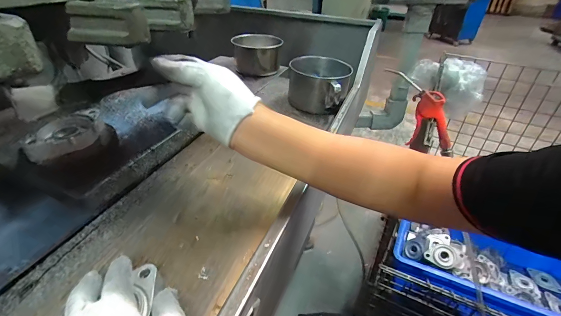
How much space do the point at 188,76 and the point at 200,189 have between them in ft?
0.51

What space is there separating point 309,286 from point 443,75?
909 mm

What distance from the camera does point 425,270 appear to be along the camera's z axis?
73.0 cm

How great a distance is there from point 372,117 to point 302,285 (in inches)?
28.44

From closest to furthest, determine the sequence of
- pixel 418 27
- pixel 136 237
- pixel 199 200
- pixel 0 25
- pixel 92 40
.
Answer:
1. pixel 0 25
2. pixel 92 40
3. pixel 136 237
4. pixel 199 200
5. pixel 418 27

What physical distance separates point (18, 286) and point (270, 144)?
0.908 feet

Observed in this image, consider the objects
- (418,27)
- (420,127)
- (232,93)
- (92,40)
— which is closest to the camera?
(92,40)

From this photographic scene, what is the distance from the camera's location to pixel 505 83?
1117 millimetres

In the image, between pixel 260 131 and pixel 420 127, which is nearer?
pixel 260 131

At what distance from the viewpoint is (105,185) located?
350mm

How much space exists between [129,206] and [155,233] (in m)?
0.06

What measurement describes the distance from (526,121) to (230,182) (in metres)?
1.31

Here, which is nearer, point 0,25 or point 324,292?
point 0,25

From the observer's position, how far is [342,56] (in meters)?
1.10

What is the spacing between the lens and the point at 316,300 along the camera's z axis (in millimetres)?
1129

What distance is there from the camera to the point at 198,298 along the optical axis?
274 mm

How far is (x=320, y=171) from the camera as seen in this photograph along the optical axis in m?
0.33

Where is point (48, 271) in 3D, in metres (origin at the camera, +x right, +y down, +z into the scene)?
(-0.229, 0.111, 0.285)

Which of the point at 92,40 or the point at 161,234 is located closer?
the point at 92,40

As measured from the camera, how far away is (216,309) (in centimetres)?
26.7

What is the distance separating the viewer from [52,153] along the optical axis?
346mm

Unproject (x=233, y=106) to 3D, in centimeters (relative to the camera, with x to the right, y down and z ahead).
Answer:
(-4.7, -5.0, 28.6)

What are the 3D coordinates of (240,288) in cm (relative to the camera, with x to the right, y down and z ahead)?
(-3.7, 12.0, 26.7)
